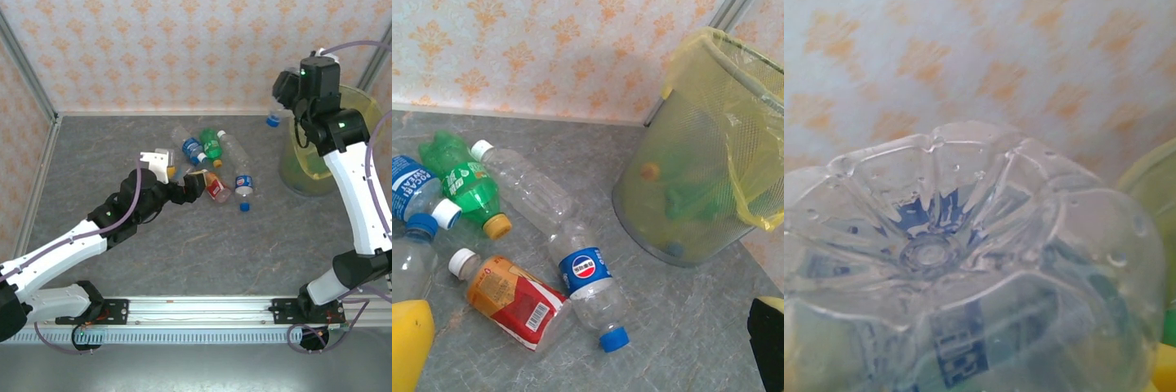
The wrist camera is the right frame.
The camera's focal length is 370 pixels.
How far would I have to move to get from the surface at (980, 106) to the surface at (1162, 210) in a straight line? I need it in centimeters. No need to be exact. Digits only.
25
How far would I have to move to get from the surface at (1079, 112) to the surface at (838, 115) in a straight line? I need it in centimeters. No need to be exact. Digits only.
30
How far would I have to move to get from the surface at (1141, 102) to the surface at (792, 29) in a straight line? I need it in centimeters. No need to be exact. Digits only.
42
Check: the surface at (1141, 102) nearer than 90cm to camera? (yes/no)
Yes
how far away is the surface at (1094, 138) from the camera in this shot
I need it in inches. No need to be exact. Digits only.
21
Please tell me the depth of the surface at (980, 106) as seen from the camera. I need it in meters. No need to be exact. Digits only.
0.46
